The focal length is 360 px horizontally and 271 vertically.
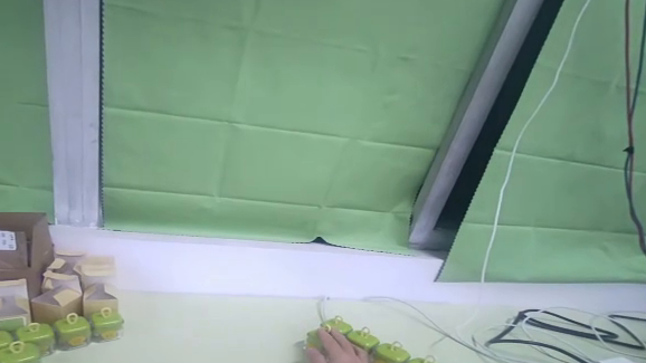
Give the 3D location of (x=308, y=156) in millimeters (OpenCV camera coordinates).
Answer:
(-34, -66, 787)

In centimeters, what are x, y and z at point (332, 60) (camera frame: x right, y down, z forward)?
(0.4, -27.0, 74.3)

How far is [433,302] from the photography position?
2.780 feet

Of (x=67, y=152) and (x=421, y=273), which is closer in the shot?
(x=67, y=152)

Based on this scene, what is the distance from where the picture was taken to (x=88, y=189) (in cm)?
61.4

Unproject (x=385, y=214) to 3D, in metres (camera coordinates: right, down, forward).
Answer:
(0.147, 0.111, 0.939)

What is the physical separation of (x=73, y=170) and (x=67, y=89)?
0.569 ft

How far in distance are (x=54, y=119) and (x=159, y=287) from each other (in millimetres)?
446

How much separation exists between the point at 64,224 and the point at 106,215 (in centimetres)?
8.4

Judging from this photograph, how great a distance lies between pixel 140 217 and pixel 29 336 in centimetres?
37.5

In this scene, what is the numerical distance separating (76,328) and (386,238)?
740mm

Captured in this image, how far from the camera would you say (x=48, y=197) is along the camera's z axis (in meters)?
0.64

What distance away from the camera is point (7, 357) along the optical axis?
0.29m

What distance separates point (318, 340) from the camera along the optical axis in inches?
19.71

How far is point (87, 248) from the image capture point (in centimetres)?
58.4

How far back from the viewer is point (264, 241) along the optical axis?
73.6cm

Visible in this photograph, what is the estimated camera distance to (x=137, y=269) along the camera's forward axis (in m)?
0.61

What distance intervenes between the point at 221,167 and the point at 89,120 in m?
0.26

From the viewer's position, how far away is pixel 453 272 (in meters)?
0.87

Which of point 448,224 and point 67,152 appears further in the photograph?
point 448,224
